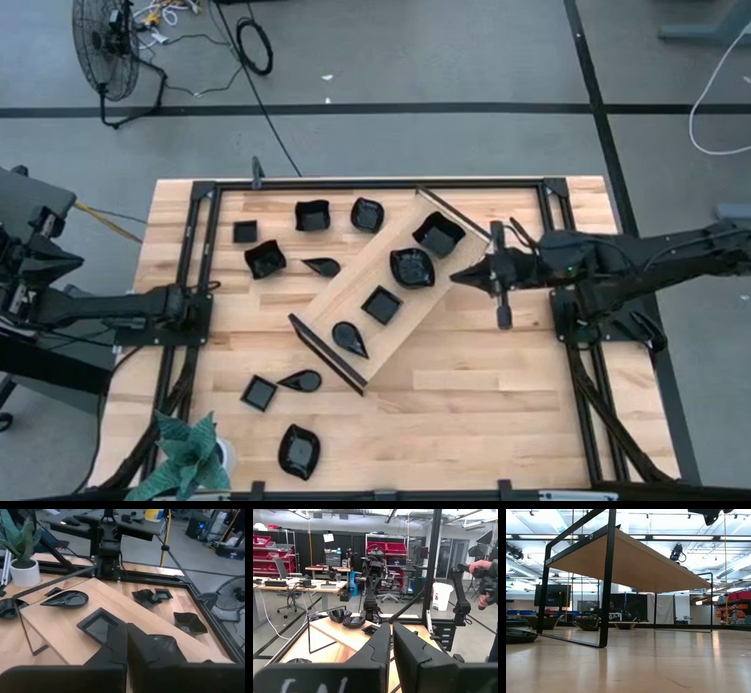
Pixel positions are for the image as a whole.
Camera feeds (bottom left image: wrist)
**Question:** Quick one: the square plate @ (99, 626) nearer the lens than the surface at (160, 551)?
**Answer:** Yes.

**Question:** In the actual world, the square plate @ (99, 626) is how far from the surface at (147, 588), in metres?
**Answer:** 0.400 metres.

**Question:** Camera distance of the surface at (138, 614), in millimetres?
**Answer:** 339 millimetres.

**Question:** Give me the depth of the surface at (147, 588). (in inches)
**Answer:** 25.2 inches.

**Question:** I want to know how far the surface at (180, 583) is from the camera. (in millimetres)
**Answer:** 757 millimetres.

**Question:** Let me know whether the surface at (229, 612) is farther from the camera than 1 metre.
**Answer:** Yes.

